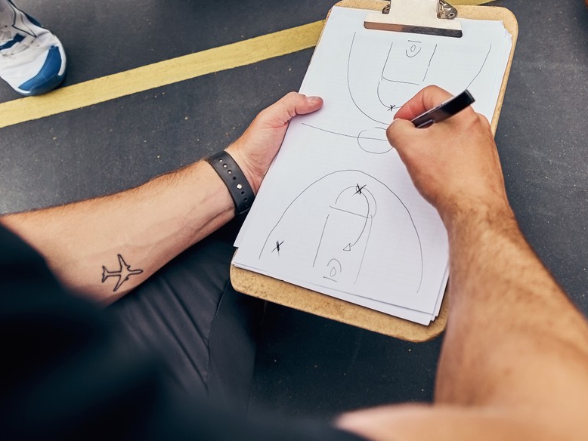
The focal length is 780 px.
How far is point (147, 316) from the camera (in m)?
0.813
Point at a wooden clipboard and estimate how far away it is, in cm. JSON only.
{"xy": [337, 306], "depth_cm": 75.0}
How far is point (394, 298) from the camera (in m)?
0.735
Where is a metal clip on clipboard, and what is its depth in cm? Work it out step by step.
Location: (417, 8)
Endpoints: (365, 19), (458, 14)
Apparent span = √((458 − 365)² + (19 − 14)²) = 93 px
True span ≈ 10.5 cm
Distance from the camera = focal length × true span / apparent span = 780 × 10.5 / 93 = 88.1 cm
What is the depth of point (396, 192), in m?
0.797
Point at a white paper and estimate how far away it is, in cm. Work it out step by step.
Location: (359, 171)
Endpoints: (321, 290), (414, 35)
Apparent span = √((414 − 321)² + (290 − 35)²) = 271 px
True span ≈ 28.1 cm
Distance from the camera = focal length × true span / apparent span = 780 × 28.1 / 271 = 80.9 cm
